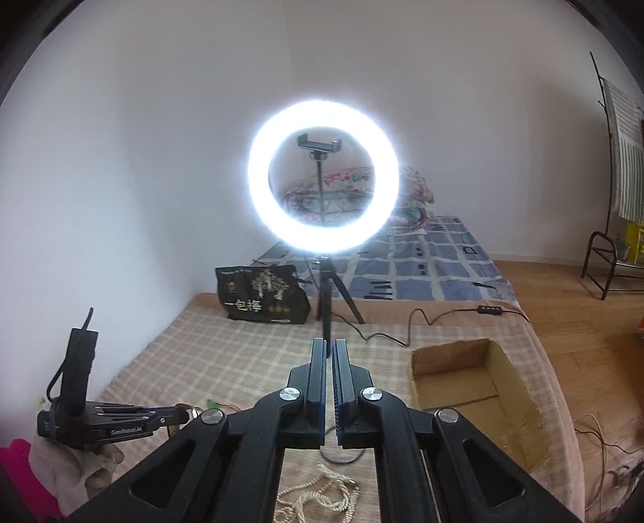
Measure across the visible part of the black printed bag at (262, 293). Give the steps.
Real size ≈ 13.9 cm
Edges: (262, 266), (263, 321)
Size in the image = √((263 − 262)² + (321 − 266)²) = 55 px
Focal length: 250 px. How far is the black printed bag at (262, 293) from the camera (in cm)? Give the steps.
Distance from the camera = focal length × real size / size in the image = 250 × 13.9 / 55 = 63.2 cm
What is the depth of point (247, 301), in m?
0.609
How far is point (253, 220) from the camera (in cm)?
107.1
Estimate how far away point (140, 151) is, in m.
0.476
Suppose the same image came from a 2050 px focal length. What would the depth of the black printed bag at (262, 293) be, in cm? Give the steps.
Distance from the camera = focal length × real size / size in the image = 2050 × 13.9 / 55 = 518.1 cm
